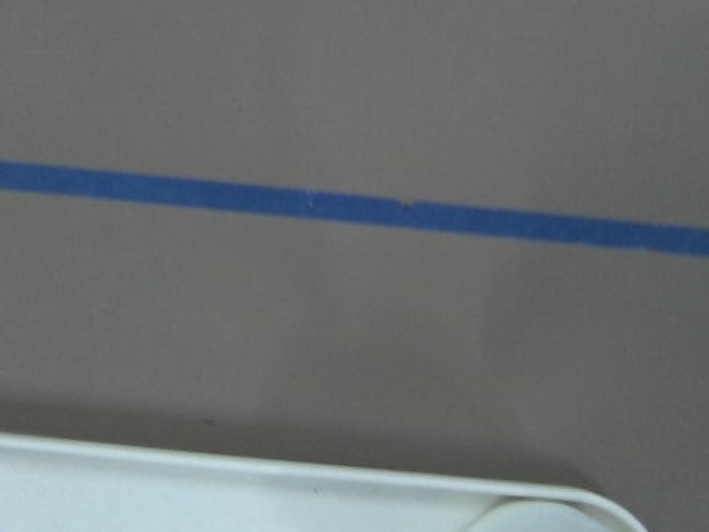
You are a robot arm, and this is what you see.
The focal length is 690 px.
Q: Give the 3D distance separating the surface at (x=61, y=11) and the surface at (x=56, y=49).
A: around 1.3 cm
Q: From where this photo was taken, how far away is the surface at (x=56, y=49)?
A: around 23.4 cm
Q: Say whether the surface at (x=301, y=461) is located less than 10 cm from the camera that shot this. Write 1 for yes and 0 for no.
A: 0
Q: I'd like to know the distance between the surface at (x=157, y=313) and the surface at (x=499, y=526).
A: around 13.4 cm
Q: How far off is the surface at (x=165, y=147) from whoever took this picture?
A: around 23.5 cm
